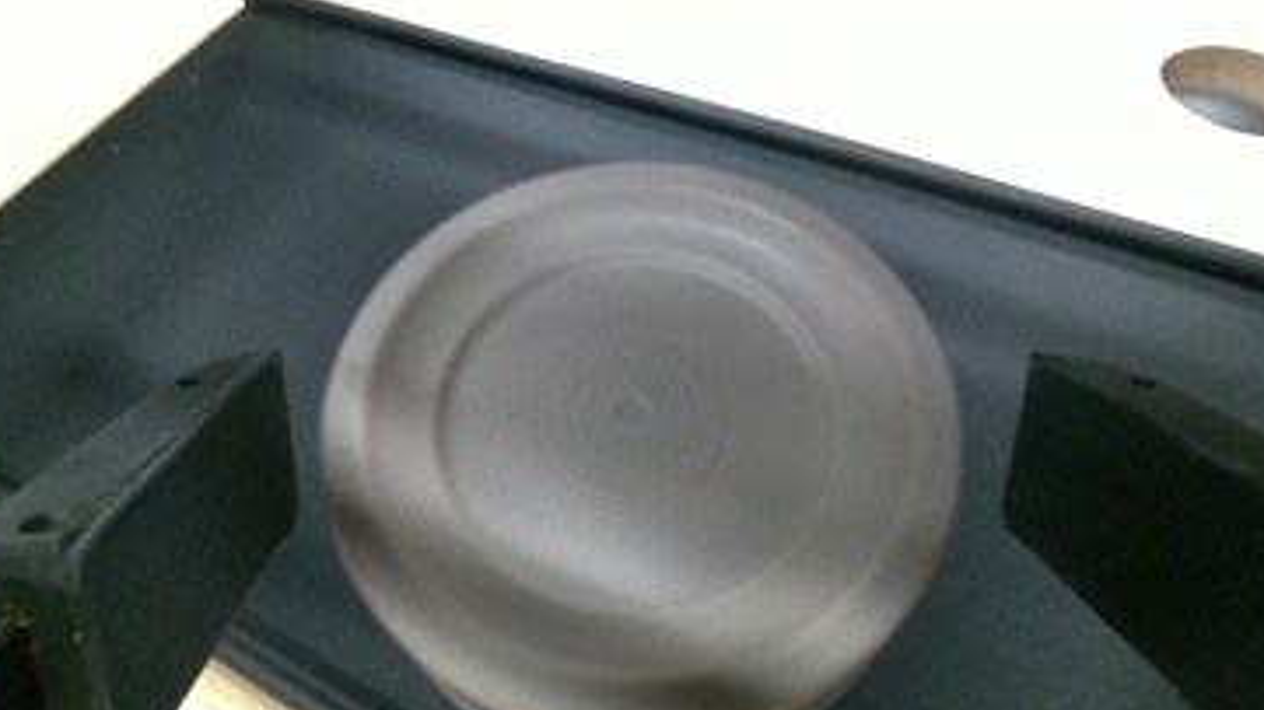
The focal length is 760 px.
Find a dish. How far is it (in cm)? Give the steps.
Location: (635, 449)
Edges: (323, 456), (961, 456)
Span in the image = 961 - 323 = 638 px
Actual span: about 7.9 cm
Depth = focal length * actual span / span in the image = 760 * 7.9 / 638 = 9.4 cm
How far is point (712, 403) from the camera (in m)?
0.101
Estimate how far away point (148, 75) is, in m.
0.305
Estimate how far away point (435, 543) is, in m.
0.091
